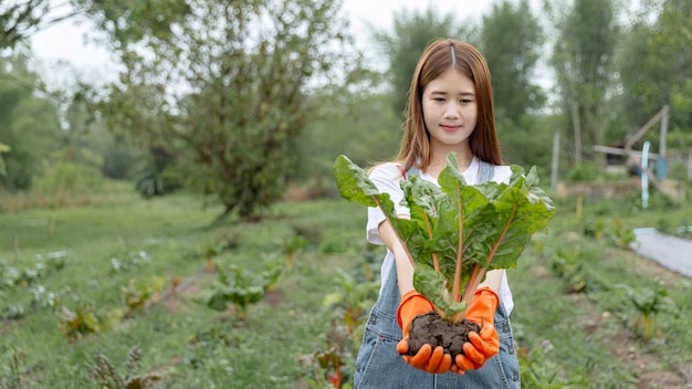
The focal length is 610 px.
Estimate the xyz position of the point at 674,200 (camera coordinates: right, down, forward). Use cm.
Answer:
(677, 13, 1264)

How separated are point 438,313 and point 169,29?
41.7 feet

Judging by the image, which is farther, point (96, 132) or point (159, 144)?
point (96, 132)

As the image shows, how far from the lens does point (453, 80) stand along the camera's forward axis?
1923 millimetres

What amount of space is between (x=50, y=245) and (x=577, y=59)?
19.5 meters

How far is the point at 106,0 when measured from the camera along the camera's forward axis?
10.7 m

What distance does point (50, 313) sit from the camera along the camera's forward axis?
208 inches

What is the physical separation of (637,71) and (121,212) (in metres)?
19.5

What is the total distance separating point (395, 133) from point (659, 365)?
70.4ft

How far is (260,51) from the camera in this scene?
43.9 feet

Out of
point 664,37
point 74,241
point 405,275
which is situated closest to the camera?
point 405,275

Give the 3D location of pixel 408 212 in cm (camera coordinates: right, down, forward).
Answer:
(19, 6, 188)

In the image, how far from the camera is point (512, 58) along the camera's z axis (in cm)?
2427

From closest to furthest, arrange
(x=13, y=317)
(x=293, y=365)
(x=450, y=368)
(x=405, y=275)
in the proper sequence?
(x=450, y=368) → (x=405, y=275) → (x=293, y=365) → (x=13, y=317)

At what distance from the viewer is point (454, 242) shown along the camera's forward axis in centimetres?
159

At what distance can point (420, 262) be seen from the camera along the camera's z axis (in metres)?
1.67

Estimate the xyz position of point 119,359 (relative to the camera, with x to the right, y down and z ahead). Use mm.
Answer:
(-1557, 1138, 4230)

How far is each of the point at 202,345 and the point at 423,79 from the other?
3.25 metres

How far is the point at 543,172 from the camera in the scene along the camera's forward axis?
25.5 meters

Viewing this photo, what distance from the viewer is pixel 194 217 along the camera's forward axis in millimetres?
20156

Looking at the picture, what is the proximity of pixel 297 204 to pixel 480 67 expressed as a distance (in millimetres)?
22353

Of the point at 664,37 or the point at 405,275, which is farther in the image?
the point at 664,37

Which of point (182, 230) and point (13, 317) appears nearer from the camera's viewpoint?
point (13, 317)
